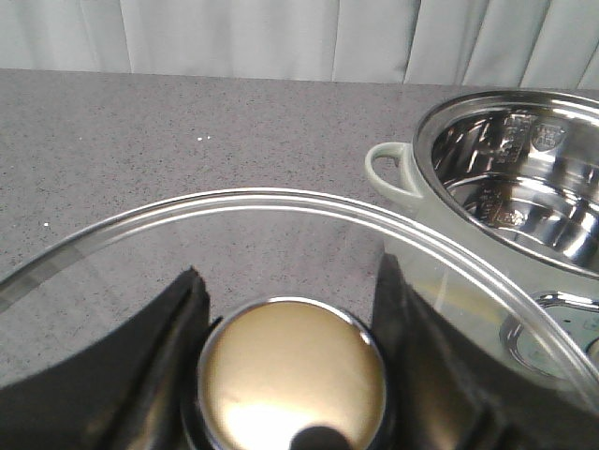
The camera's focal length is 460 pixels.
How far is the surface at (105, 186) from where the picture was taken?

I'd say 52 centimeters.

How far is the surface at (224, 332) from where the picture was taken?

I'd say 10 centimeters.

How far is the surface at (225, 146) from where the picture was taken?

I'd say 59 centimeters.

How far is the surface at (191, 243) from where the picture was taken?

I'd say 46 centimeters.

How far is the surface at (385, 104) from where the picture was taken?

I'd say 69 centimeters.

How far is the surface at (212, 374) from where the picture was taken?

I'd say 10 centimeters.

